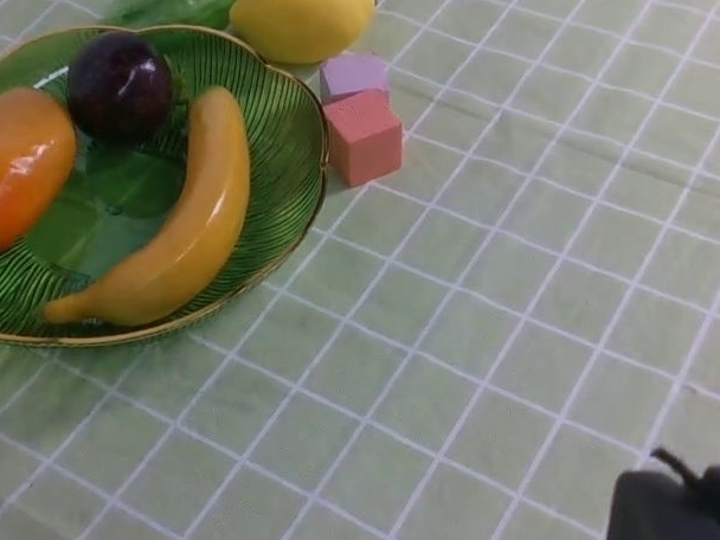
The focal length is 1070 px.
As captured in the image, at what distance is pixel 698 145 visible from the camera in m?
0.602

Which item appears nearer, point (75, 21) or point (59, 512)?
point (59, 512)

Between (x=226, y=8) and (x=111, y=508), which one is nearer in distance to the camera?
(x=111, y=508)

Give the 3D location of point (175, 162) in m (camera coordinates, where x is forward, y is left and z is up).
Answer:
(0.590, 0.102, 0.060)

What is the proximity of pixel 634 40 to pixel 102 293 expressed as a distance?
363mm

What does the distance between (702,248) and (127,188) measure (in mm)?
300

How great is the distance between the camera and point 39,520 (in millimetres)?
449

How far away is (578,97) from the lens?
0.630 m

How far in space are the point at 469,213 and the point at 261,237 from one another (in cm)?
11.1

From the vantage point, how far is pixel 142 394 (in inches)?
19.36

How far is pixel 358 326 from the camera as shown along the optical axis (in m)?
0.518

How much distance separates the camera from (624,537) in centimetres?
11.2

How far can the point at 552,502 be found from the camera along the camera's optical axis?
45.5 cm

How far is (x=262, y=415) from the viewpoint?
48.4cm

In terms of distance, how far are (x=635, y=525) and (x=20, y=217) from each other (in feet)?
1.535

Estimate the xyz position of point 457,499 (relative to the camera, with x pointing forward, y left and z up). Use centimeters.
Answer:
(45.6, -4.1, -9.7)

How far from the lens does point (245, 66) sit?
0.599 m

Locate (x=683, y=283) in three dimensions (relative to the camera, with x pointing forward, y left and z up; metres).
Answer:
(0.536, -0.156, -0.007)

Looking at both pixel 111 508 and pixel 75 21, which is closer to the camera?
pixel 111 508

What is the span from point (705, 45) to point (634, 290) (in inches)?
8.10

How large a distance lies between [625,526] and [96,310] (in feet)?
1.372
